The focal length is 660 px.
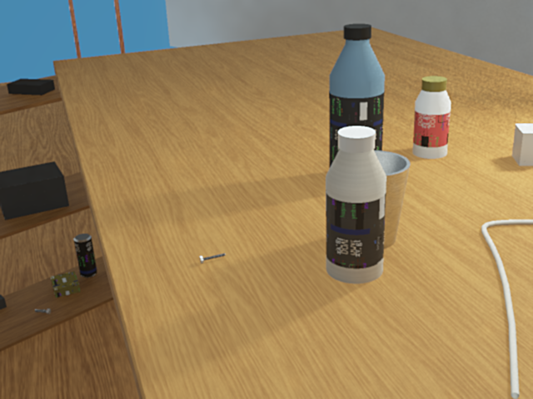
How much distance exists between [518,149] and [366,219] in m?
0.354

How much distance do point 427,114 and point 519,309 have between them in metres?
0.350

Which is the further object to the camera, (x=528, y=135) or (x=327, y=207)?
(x=528, y=135)

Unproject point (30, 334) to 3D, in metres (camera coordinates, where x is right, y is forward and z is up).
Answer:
(-0.646, 1.795, -0.370)

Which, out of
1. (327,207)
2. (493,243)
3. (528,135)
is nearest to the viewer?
(327,207)

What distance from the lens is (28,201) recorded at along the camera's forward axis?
5.751ft

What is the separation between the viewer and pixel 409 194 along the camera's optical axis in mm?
735

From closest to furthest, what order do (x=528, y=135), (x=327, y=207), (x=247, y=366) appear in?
1. (x=247, y=366)
2. (x=327, y=207)
3. (x=528, y=135)

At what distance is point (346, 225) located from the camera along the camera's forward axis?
0.547 meters

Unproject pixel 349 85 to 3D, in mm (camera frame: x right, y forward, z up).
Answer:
(90, 711, 124)

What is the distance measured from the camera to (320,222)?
681 mm

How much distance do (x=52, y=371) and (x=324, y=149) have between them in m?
1.112

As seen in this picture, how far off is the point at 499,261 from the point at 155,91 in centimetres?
79.3

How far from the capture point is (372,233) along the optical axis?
0.551 m

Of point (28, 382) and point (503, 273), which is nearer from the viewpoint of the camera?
point (503, 273)

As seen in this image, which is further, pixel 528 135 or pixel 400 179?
pixel 528 135

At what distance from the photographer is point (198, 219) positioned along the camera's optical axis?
27.56 inches

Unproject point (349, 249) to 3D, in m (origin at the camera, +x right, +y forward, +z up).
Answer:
(0.070, 0.555, -0.043)

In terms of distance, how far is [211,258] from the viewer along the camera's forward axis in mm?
613

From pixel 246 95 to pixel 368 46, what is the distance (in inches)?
18.39

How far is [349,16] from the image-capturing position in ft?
13.519

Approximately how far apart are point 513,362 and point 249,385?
0.184 meters

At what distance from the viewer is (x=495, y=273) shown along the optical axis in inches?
22.57
